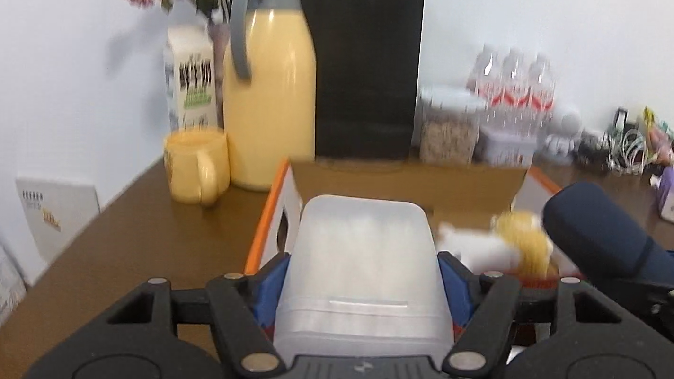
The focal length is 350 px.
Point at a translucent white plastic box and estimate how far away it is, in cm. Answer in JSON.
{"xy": [365, 262], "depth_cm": 12.9}
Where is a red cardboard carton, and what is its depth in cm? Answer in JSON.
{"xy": [278, 220], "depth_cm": 32.8}
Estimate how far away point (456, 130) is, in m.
0.608
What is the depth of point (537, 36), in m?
0.668
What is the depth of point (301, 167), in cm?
42.9
